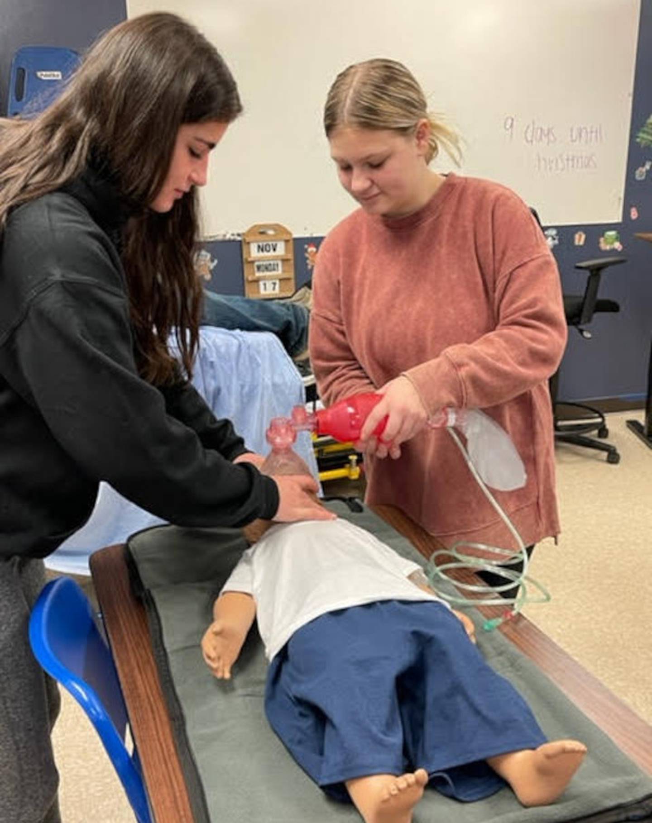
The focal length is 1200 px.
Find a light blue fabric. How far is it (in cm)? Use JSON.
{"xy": [231, 395], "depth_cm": 322.0}
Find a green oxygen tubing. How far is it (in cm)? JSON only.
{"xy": [501, 477], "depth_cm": 223.8}
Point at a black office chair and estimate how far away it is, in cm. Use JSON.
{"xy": [579, 320], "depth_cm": 424.5}
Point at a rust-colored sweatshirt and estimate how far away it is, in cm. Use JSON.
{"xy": [448, 345], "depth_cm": 218.2}
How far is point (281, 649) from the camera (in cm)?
187.6
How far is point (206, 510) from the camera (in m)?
1.909
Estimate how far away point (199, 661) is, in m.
1.929
